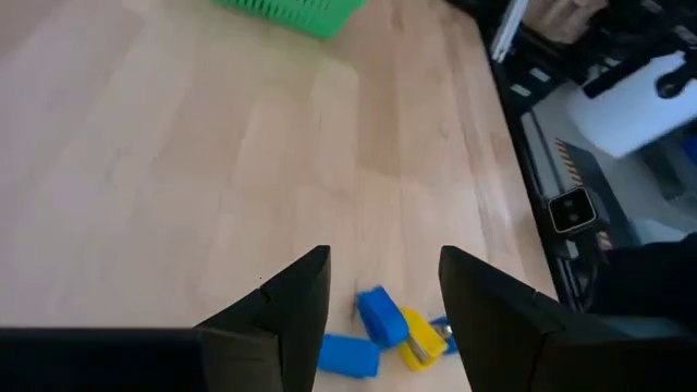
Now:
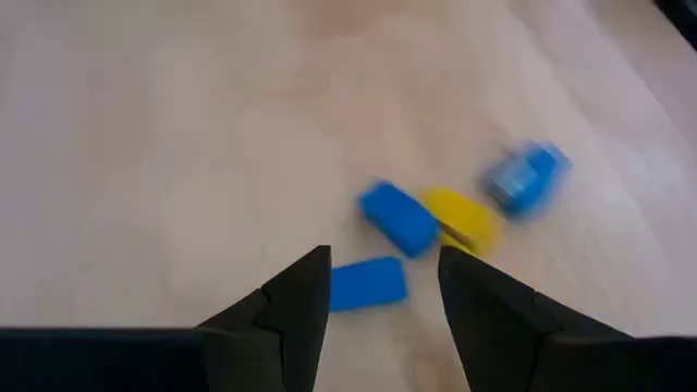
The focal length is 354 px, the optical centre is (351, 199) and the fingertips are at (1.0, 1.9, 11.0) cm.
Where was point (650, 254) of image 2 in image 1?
out of view
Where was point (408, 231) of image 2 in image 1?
[389, 327]
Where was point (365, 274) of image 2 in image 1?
[349, 346]
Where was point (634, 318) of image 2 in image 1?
out of view
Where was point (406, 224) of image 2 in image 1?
[389, 322]
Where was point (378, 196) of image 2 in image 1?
[373, 295]
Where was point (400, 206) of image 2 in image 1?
[389, 309]
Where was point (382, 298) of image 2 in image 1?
[357, 370]
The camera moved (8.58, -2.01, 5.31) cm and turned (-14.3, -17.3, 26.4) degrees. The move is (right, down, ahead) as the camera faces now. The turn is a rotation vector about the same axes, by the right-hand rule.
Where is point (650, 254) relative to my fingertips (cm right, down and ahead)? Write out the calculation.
Same point in image 1: out of view, so can't triangulate
Depth by eye ≈ 17.6 cm
Right of the camera ≈ 15.1 cm
Down from the camera ≈ 2.7 cm
Offset = (right, down, depth) - fingertips = (15.1, 2.7, 17.6) - (1.0, 1.9, 11.0) = (14.1, 0.8, 6.6) cm
Between the fingers? no
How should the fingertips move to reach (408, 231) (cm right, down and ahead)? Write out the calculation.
Same point in image 1: (389, 327)
Lens distortion: small
Without the rotation = (389, 327) rotated by (14.3, 17.3, -26.4) degrees = (533, 187)
Disparity in x = 533 - 408 = 125 px
Pixels from centre = 533 - 351 = 182 px
Depth = (focal length * move right - pixels from centre * move ahead) / disparity = (354 * 8.58 - 182 * 5.31) / 125 = (3037.32 - 966.42) / 125 = 2070.9 / 125 = 16.6 cm
Right of the camera = (x - centre x) * depth / focal length = (408 - 351) * 16.6 / 354 = 2.7 cm
Down from the camera = (y - centre y) * depth / focal length = (231 - 199) * 16.6 / 354 = 1.5 cm
Offset = (right, down, depth) - fingertips = (2.7, 1.5, 16.6) - (1.0, 1.9, 11.0) = (1.7, -0.4, 5.6) cm
Between the fingers? no
